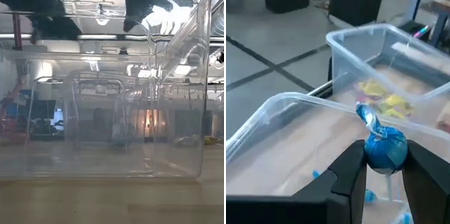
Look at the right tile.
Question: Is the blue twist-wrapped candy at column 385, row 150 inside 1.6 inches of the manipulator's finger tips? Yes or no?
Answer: Yes

